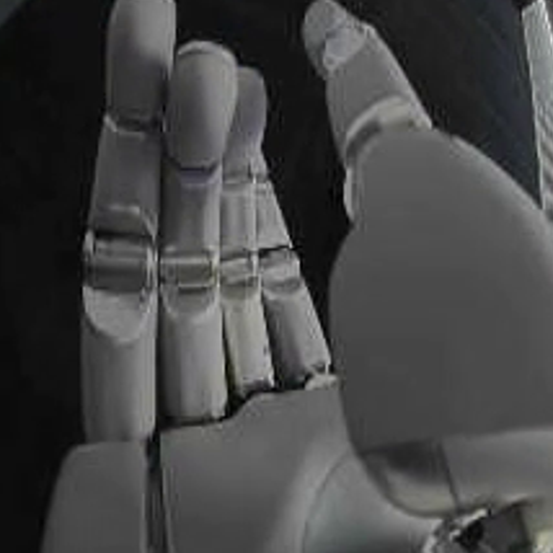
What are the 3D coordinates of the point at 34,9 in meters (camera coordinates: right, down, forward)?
(-0.504, -0.385, 0.523)

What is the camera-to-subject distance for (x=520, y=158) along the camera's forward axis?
149.8 cm

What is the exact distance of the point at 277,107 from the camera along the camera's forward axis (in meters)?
0.811

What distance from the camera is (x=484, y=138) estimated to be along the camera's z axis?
52.08 inches

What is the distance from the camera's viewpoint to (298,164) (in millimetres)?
833

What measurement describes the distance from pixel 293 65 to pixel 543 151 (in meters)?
1.749

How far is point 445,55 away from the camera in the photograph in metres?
1.250

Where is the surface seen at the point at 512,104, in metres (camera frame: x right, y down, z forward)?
(1.339, -0.743, 1.565)

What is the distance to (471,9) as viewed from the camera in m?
1.472

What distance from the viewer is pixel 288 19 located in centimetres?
85.4

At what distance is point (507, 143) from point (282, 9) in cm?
130.3

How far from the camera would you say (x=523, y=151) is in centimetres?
153.8

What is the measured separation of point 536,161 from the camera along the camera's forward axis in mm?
1626

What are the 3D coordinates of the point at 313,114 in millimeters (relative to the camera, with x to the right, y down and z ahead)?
(94, -339, 869)
